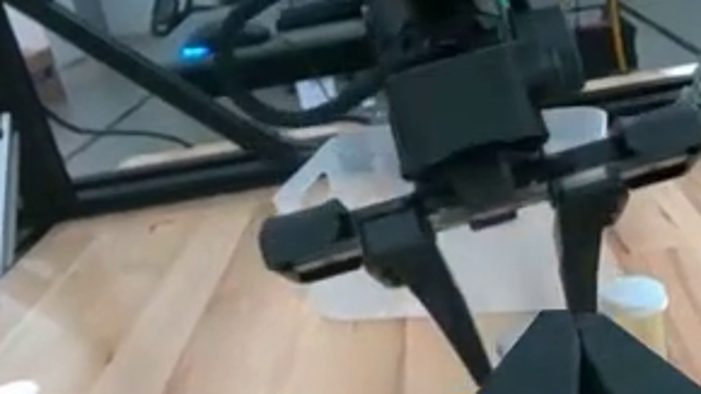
The distance from the camera to the surface at <540, 300> is 44.6 cm.
From where the picture was taken, the surface at <313, 250> is about 30.9 cm away.
The surface at <540, 300> and the surface at <455, 25> are 20.6 cm apart.
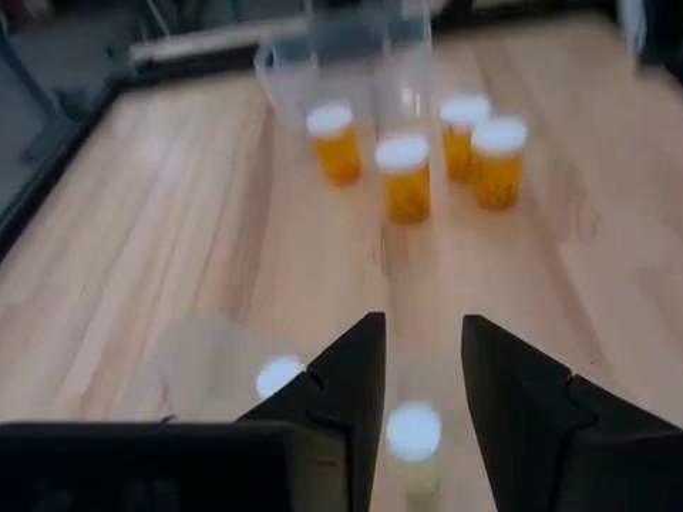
The distance from the camera to the surface at <325, 379> is 7.2 cm.
From where the picture was taken, the surface at <0, 93> is about 311.1 cm away.
The surface at <601, 299> and the surface at <185, 41> are 80.1 cm apart.
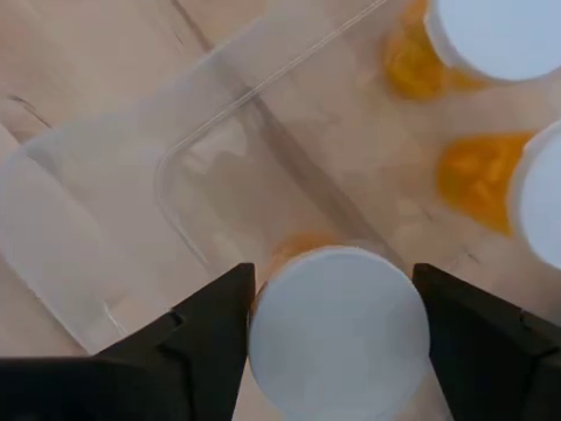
The distance from the camera to the surface at <506, 81> is 9.3 cm.
From where the picture was taken, the surface at <360, 213> is about 17.4 cm away.
The surface at <73, 115> and the surface at <223, 166> are 6.9 cm apart.
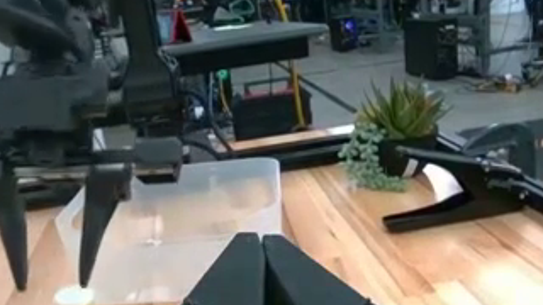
The distance from the camera to the surface at <160, 265> is 45.4 cm.
From where the picture was taken, the surface at <389, 66> is about 492.6 cm away.
The surface at <347, 14> and the surface at <265, 266> are 518.1 cm apart.
